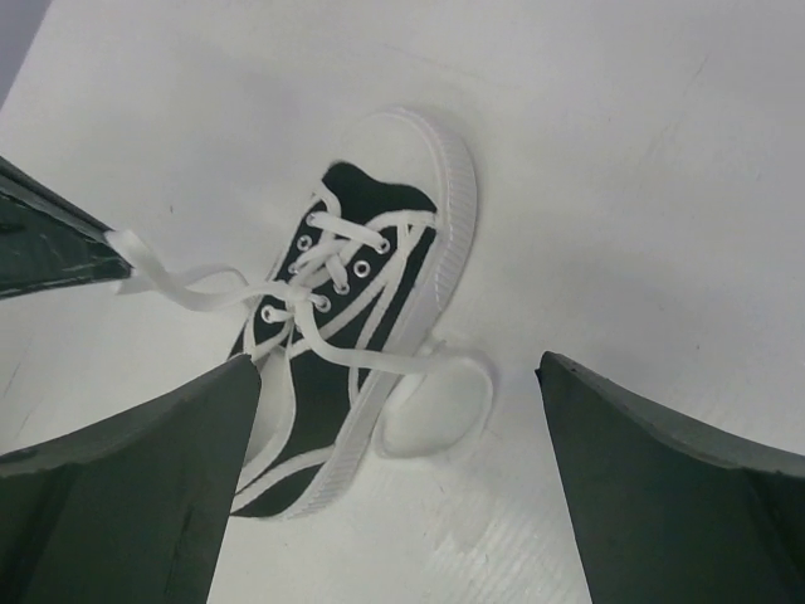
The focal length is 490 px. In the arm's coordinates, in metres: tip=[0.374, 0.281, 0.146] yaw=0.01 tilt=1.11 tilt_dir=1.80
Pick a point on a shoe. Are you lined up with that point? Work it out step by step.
Shoe: pixel (359, 288)
Spot straight below the gripper: (495, 379)
Offset right in the image: about -0.057 m
Offset up in the image: about 0.045 m
Image right, in the arm's axes = (cos(yaw), sin(yaw)) = (cos(0.01), sin(0.01)) = (1.000, 0.010)
Image up, in the arm's axes = (-sin(yaw), cos(yaw)) = (-0.010, 1.000)
Move = offset right * image right + offset up * image up = -0.057 * (1.000, 0.010) + 0.045 * (-0.010, 1.000) = (-0.057, 0.044) m
Target = tip + move = (0.374, 0.281) + (-0.057, 0.044) = (0.317, 0.325) m
Length of the move = sqrt((-0.057)^2 + 0.044^2) = 0.072 m
Lined up (within 0.02 m)? 0.072 >= 0.02, so no
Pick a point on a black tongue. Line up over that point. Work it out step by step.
Black tongue: pixel (365, 198)
Spot straight below the gripper: (495, 379)
Offset right in the image: about -0.057 m
Offset up in the image: about 0.096 m
Image right, in the arm's axes = (cos(yaw), sin(yaw)) = (cos(0.01), sin(0.01)) = (1.000, 0.010)
Image up, in the arm's axes = (-sin(yaw), cos(yaw)) = (-0.010, 1.000)
Move = offset right * image right + offset up * image up = -0.057 * (1.000, 0.010) + 0.096 * (-0.010, 1.000) = (-0.058, 0.095) m
Target = tip + move = (0.374, 0.281) + (-0.058, 0.095) = (0.316, 0.376) m
Length of the move = sqrt((-0.058)^2 + 0.095^2) = 0.111 m
Lined up before moving (within 0.02 m)? 0.111 >= 0.02, so no
